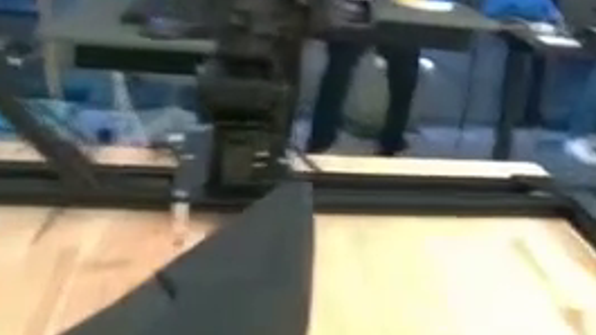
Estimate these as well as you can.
In camera coordinates, pixel (273, 309) has a depth of 3.4 inches.
The estimated depth of pixel (338, 10) from the camera is 22.5 inches.
The distance between the lens and pixel (579, 77) is 125.7 inches.
Of pixel (430, 313) and pixel (511, 30), the more remote from the camera is pixel (511, 30).
Seen from the camera, pixel (504, 171) lies at a depth of 36.6 inches.
The straight-line distance between pixel (579, 77) and pixel (338, 10) is 114.9 inches.
